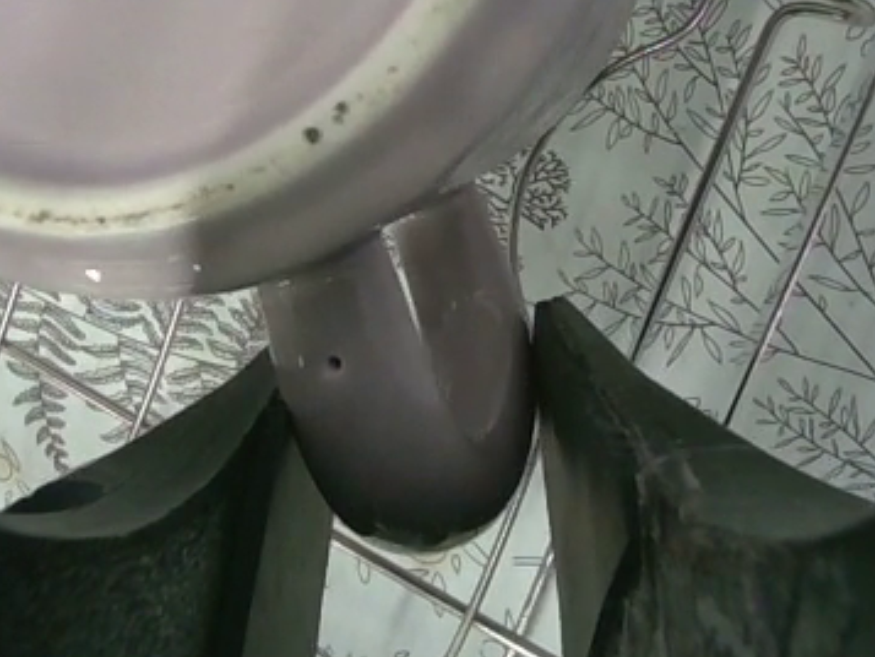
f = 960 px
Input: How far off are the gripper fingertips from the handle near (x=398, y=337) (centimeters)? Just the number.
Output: 4.4
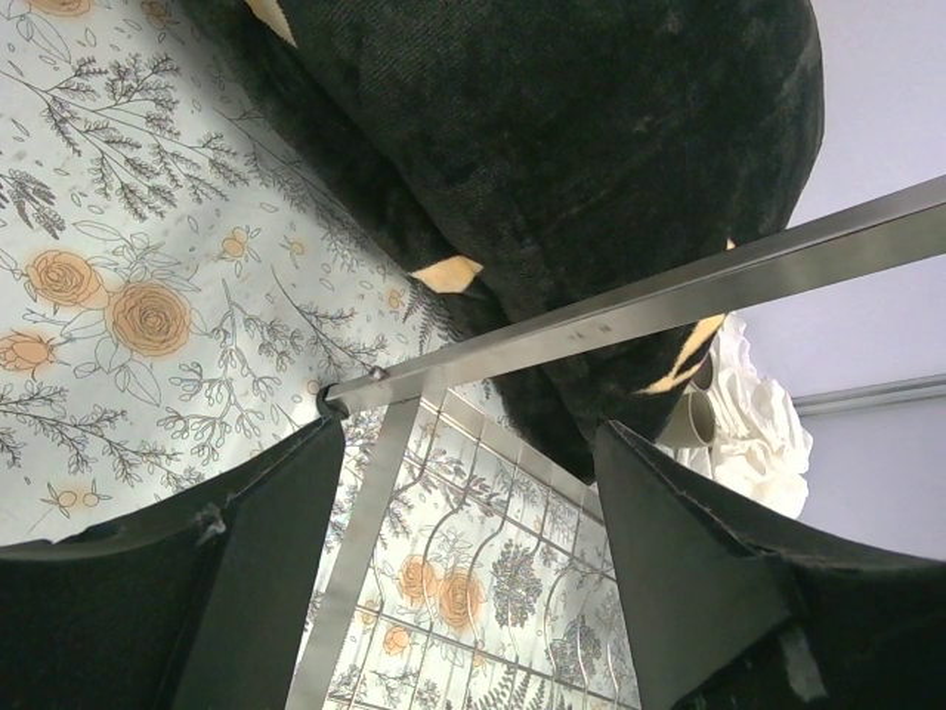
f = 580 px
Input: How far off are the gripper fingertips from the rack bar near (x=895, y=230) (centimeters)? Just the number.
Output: 12.2
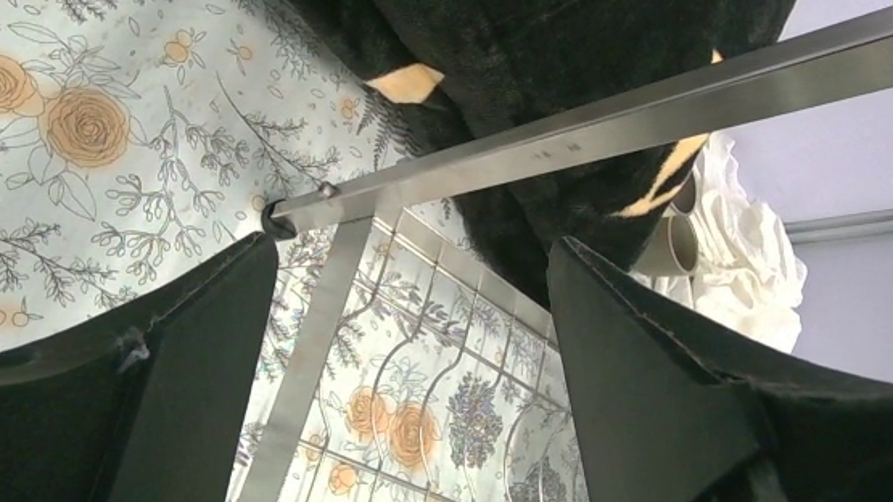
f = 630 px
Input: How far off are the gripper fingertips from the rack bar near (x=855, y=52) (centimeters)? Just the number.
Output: 11.7
